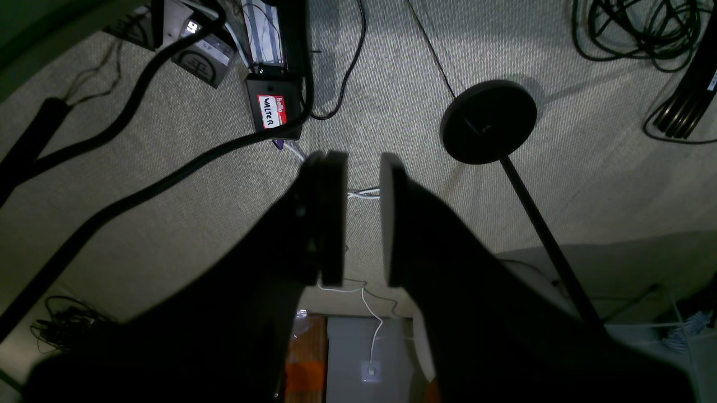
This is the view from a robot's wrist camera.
**The point at (584, 79) or the point at (597, 277), which one's closer?**
Between the point at (597, 277) and the point at (584, 79), the lens is nearest to the point at (584, 79).

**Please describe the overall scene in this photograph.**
The view looks past two dark gripper fingers onto a pale, textured surface strewn with dark cables. A round black disc with a thin rod attached is on the right, and a small dark box with a red and white sticker is toward the upper left. Near the bottom, a white cord runs to what appears to be a wall outlet.

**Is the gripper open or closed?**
Slightly open.

**In this picture, how far from the camera is the red label seen at (272, 109)?**
The range from the camera to the red label seen at (272, 109) is 61.0 centimetres.

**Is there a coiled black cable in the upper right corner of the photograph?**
Yes, there is.

